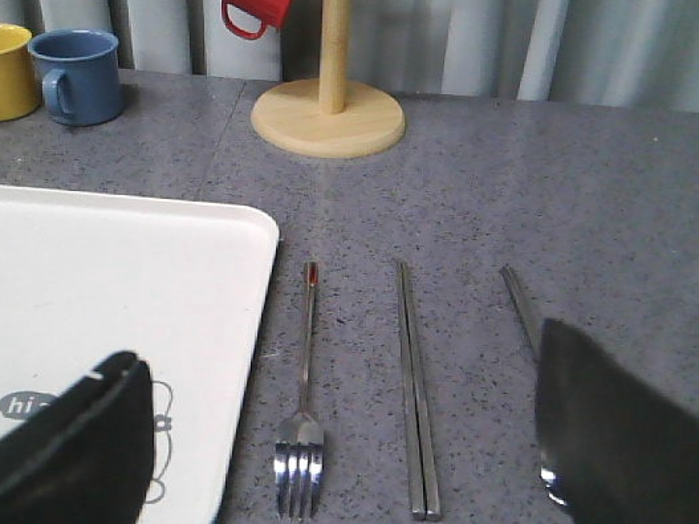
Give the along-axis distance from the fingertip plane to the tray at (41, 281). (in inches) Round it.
11in

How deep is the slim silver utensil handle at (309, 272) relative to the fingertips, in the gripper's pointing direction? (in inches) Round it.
12in

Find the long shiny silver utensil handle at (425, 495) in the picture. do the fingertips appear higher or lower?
higher

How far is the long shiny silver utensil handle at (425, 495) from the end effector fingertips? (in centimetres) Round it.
23cm

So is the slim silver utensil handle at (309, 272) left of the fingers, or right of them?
left

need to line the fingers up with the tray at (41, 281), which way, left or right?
left

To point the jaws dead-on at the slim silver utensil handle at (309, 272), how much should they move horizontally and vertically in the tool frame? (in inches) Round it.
left by 1in; down by 5in

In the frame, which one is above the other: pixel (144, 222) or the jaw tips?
pixel (144, 222)

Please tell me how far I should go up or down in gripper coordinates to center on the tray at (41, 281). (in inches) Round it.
down by 5in

